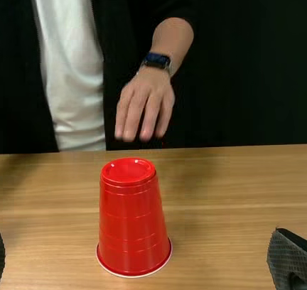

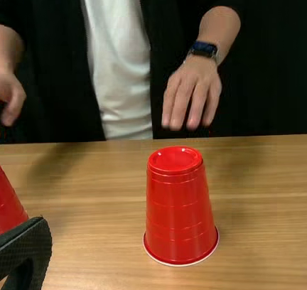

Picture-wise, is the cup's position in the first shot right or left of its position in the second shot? left
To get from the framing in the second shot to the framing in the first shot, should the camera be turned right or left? right
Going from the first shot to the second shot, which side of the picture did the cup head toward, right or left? right
